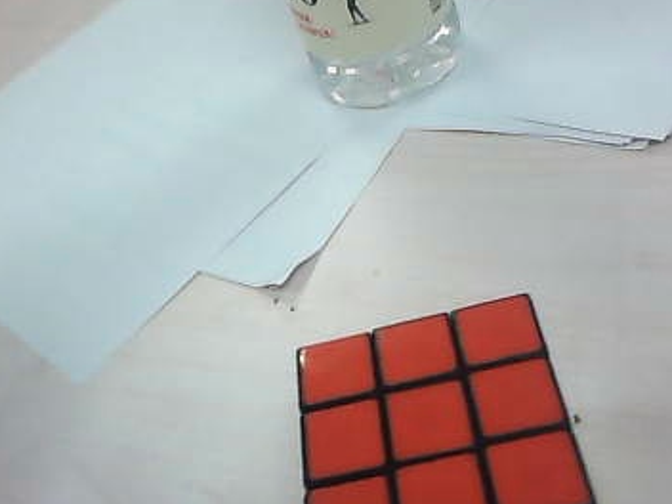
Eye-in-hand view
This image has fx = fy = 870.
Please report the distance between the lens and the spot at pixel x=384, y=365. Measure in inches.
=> Around 7.7 in.
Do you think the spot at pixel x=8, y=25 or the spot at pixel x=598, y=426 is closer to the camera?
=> The spot at pixel x=598, y=426.
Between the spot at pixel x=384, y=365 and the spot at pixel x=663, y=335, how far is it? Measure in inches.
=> Around 3.9 in.
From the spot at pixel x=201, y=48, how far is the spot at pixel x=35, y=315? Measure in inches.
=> Around 6.6 in.
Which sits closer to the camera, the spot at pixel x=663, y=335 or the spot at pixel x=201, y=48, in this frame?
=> The spot at pixel x=663, y=335.
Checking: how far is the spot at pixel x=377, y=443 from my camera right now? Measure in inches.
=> Around 7.2 in.
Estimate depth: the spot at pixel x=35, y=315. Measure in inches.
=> Around 13.0 in.
